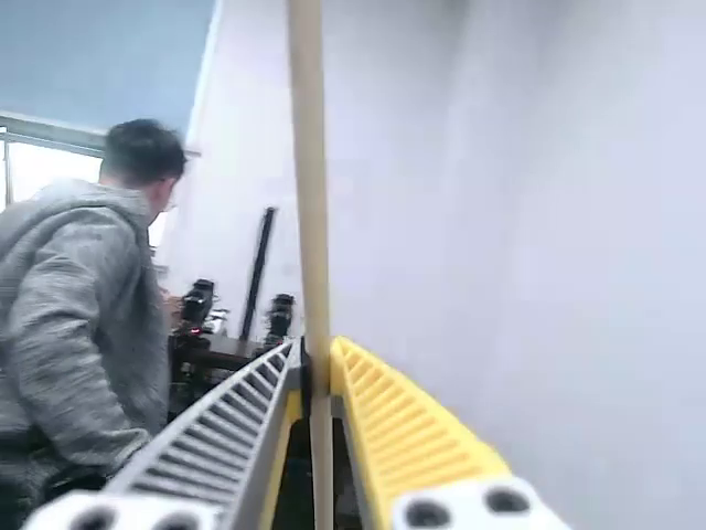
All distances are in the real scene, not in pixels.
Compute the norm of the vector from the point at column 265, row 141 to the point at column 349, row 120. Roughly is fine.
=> approx. 0.4m
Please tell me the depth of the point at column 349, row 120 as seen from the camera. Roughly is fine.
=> approx. 2.0m
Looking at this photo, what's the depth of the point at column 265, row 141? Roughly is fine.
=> approx. 2.1m
